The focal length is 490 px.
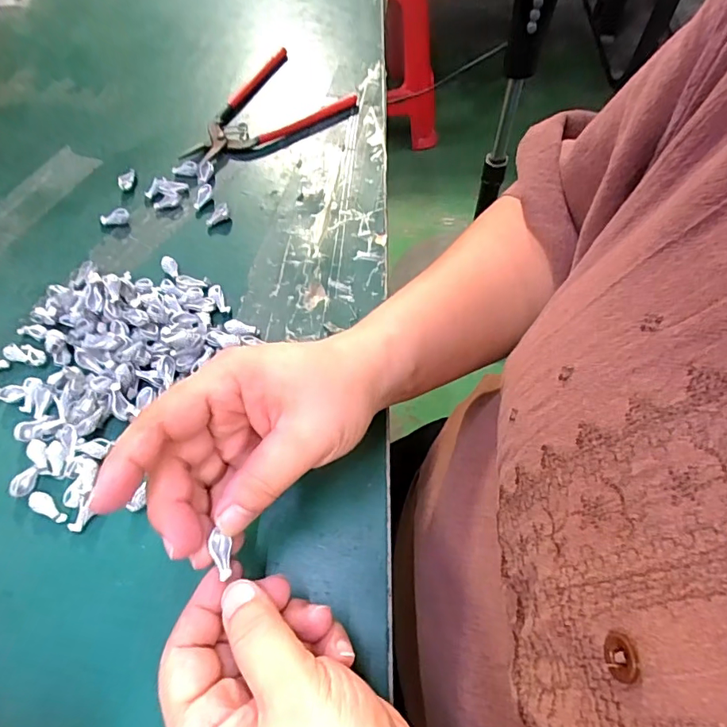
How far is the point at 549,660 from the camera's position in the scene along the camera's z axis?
0.17 meters

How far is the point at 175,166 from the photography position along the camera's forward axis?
1.300 ft

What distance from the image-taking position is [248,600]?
0.20m

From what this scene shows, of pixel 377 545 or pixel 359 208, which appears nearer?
pixel 377 545

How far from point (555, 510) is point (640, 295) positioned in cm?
8.2

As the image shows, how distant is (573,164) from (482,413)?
15.4 centimetres

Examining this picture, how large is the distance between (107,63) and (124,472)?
462 mm

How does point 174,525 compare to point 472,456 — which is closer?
point 174,525

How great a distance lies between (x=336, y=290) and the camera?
0.33 m

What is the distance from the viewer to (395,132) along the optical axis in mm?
1462

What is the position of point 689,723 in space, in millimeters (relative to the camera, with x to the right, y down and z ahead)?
(82, 91, 124)

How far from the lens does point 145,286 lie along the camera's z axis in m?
0.33

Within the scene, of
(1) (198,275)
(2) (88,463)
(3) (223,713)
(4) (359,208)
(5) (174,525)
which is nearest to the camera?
(3) (223,713)

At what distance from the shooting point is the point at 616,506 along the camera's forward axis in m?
0.16

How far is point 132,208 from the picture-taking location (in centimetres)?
37.9

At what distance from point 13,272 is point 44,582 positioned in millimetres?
223

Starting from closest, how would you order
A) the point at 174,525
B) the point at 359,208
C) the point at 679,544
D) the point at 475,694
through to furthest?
the point at 679,544 → the point at 174,525 → the point at 475,694 → the point at 359,208

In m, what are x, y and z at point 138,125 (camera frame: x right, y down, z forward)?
(-0.197, -0.209, 0.431)

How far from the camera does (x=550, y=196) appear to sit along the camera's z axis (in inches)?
11.40

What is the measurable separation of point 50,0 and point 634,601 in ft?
2.44

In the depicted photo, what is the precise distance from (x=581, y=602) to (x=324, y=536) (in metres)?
0.13

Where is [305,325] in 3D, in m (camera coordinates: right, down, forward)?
(-0.037, -0.025, 0.318)

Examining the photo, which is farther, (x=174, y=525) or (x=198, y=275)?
(x=198, y=275)
